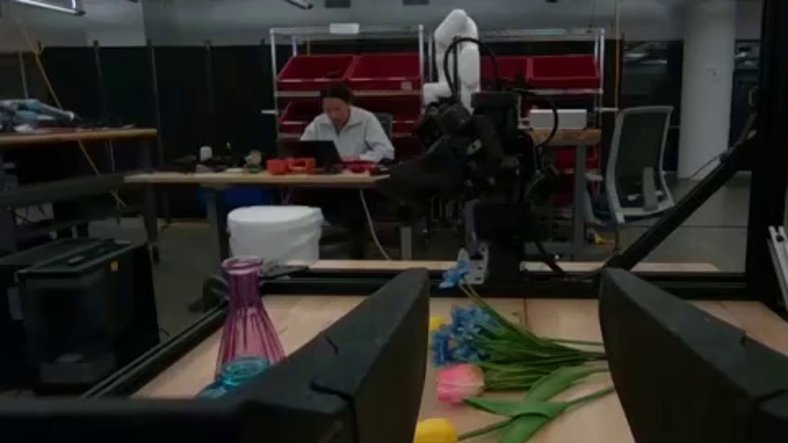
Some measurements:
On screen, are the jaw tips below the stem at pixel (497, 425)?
No.
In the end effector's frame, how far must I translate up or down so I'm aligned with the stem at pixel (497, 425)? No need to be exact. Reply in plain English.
The TCP, moving up or down in the gripper's frame to center on the stem at pixel (497, 425), needs to go 11 inches down.
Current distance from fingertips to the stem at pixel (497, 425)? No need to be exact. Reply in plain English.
Distance from the claw tips to the stem at pixel (497, 425) is estimated at 15 inches.
